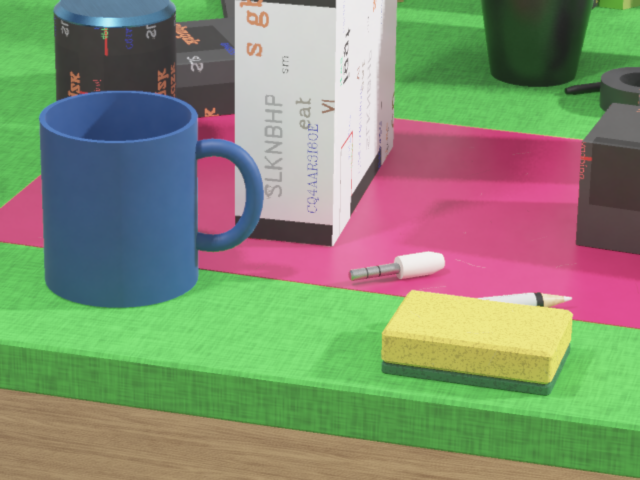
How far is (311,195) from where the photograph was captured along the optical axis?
1353 millimetres

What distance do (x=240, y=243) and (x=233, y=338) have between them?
76 millimetres

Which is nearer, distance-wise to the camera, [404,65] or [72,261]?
[72,261]

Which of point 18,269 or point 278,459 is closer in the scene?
point 18,269

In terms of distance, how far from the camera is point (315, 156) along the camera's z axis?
134.4 centimetres

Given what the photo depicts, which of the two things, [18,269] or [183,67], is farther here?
[183,67]

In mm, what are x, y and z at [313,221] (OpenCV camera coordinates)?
(-4, -11, 1359)

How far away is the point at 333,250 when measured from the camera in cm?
135.9

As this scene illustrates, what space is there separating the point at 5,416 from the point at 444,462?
52.3 centimetres

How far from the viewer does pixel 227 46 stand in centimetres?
158.4

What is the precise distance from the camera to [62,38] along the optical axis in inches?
55.78

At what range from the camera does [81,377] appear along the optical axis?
1.235m

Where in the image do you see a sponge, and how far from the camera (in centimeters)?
(477, 342), 118.9 centimeters

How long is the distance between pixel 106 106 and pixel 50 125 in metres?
0.040

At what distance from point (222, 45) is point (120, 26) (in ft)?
0.640

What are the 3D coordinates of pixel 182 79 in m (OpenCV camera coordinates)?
(-0.091, -0.106, 1.553)

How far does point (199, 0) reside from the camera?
5.982 ft

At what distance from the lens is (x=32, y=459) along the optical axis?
2.683 m
